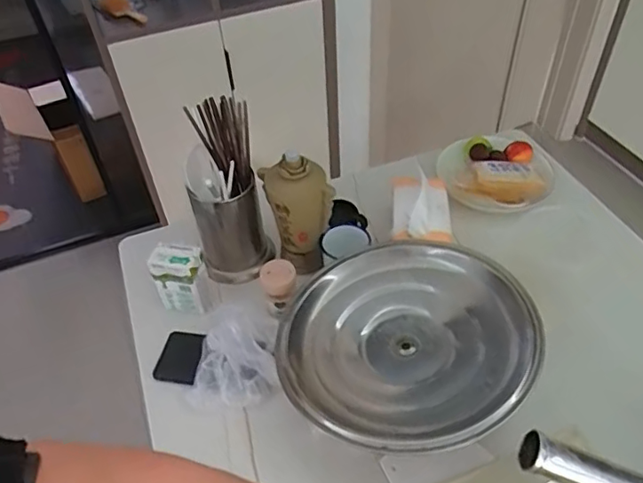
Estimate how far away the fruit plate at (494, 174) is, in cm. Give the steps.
Edge pixels: (436, 172), (553, 172)
Real span ≈ 19.9 cm
Span in the image = 553 - 436 = 117 px
Focal length ≈ 570 px
Depth = focal length × real span / span in the image = 570 × 19.9 / 117 = 96.9 cm
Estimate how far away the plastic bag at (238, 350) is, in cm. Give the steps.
Edge pixels: (232, 304), (232, 407)
Real span ≈ 13.1 cm
Span in the image = 407 - 304 = 103 px
Depth = focal length × real span / span in the image = 570 × 13.1 / 103 = 72.5 cm
